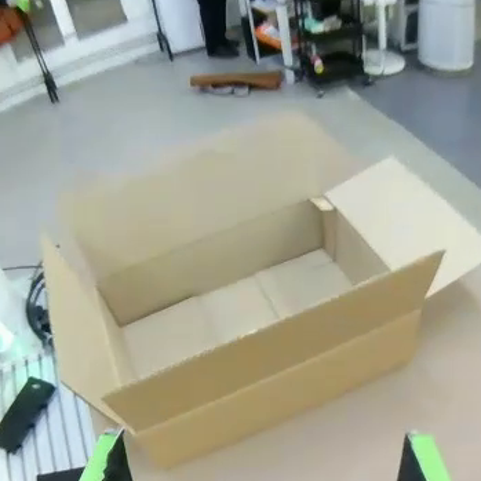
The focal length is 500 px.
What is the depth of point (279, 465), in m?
0.56
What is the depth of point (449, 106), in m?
2.66
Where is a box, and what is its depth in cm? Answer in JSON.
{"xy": [239, 283], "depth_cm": 76.4}
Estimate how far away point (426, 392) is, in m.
0.59
